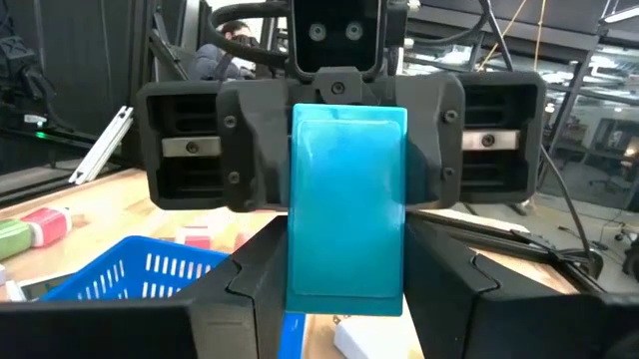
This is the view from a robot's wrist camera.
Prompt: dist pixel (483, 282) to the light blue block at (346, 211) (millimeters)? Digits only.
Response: 40

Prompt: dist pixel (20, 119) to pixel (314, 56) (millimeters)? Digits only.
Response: 694

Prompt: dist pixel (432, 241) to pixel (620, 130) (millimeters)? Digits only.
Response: 5372

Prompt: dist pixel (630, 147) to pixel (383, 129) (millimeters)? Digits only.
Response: 5402

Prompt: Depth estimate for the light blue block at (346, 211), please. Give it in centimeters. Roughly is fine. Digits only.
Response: 9

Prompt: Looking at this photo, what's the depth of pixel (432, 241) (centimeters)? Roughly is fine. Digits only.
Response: 8

